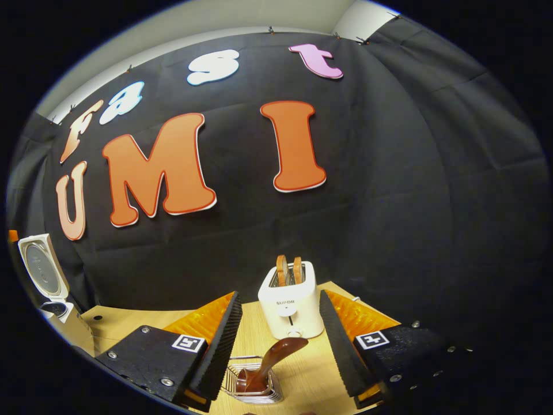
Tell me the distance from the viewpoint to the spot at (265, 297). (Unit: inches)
13.0 in.

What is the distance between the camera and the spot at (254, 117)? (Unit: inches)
18.7 in.

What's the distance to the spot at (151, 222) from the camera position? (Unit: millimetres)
439 mm.

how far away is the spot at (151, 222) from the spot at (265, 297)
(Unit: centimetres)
38.5 cm.

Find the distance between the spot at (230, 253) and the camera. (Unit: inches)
19.7 in.

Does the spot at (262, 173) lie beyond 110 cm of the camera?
No.

